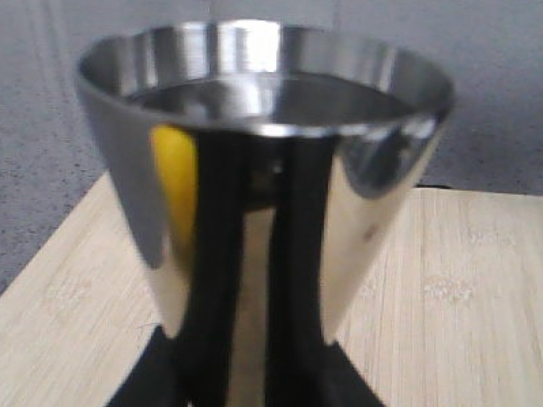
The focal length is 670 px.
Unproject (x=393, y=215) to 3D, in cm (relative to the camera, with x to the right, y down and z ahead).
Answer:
(1.5, 0.2, 8.6)

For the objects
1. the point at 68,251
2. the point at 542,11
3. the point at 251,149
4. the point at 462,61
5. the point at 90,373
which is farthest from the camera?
the point at 542,11

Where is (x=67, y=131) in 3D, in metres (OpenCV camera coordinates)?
(-0.146, -0.051, 0.472)

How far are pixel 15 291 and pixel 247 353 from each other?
9.27 inches

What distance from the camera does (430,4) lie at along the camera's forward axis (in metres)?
0.719

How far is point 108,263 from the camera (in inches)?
12.18

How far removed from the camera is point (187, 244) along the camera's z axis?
0.246 feet

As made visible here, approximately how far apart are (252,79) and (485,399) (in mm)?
178

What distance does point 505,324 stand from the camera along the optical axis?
27.2 centimetres

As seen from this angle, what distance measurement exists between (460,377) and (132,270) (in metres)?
0.146

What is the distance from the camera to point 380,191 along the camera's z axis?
76mm

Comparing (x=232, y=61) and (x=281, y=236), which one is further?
(x=232, y=61)

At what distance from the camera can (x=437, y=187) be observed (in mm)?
396

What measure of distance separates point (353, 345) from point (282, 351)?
0.183 metres

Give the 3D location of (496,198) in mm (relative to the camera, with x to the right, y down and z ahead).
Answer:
(115, -3, 350)

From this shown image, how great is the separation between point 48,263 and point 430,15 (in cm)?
51.0

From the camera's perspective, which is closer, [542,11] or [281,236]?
[281,236]

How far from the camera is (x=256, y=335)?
8.3 cm

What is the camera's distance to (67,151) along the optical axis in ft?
1.463

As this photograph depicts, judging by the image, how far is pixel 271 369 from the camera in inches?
3.45

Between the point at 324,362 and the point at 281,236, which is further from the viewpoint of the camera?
the point at 324,362

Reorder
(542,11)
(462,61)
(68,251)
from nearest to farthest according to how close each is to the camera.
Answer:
(68,251) → (462,61) → (542,11)
